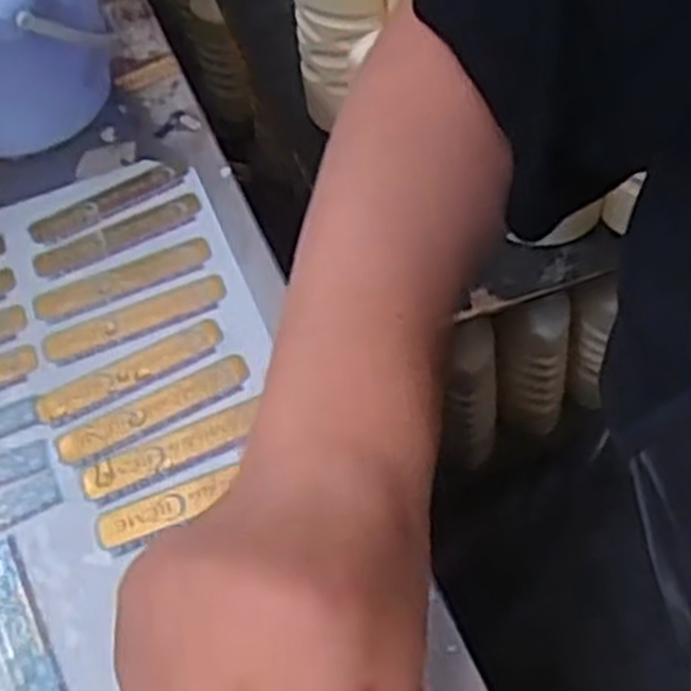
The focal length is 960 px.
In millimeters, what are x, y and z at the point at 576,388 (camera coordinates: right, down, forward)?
(253, 47, 1029)

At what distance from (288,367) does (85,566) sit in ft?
0.53

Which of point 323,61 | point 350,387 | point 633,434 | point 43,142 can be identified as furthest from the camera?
point 323,61

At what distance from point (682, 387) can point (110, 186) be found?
39.4 cm

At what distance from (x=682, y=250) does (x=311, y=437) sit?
0.13 m

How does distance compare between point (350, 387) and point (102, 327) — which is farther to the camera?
point (102, 327)

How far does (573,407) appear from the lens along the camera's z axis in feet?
3.40

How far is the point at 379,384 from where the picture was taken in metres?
0.31

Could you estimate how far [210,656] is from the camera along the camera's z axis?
0.23 metres

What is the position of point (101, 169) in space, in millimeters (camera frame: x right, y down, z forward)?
(-142, -104, 580)

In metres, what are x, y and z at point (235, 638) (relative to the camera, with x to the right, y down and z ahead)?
(-0.025, 0.069, 0.233)

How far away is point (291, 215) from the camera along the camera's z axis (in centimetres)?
128.9

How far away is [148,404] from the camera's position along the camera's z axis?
0.47 meters

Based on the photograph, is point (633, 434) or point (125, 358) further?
point (125, 358)

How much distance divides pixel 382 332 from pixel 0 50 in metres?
0.30

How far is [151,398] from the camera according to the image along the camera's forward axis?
0.48 m

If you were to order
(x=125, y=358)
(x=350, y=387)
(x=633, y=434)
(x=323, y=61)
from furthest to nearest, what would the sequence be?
(x=323, y=61) > (x=125, y=358) > (x=350, y=387) > (x=633, y=434)

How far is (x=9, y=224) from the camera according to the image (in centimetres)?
56.0

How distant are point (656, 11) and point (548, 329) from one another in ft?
2.13

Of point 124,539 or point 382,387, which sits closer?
point 382,387

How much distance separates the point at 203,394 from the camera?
18.60 inches

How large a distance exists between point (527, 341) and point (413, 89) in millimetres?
569

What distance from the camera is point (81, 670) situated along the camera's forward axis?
1.323 ft
